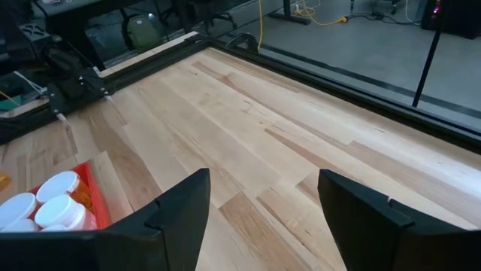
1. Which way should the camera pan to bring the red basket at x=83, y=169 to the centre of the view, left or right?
Left
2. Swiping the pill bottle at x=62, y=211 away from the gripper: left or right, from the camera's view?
Left
